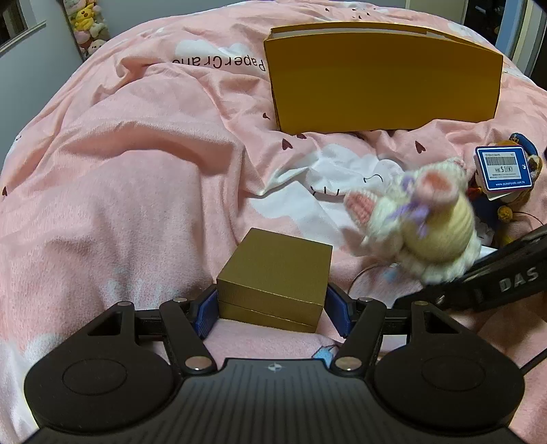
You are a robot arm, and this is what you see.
| the surface at x=311, y=149 camera range | 0.24 meters |
| nearer item, the surface at x=164, y=208 vs the surface at x=117, y=405 | the surface at x=117, y=405 |
| measured depth of the surface at x=97, y=148 | 0.15 meters |
| d(the surface at x=164, y=208, the surface at x=372, y=335) | 0.13 meters |
| camera range gap the surface at x=116, y=142 over the surface at x=372, y=335 | 0.09 meters |
| the surface at x=362, y=348 distance to camera | 0.07 meters |
| range the surface at x=362, y=348 to the surface at x=97, y=148 | 0.21 meters |
| spatial distance the surface at x=311, y=149 to the surface at x=117, y=405 | 0.25 meters |
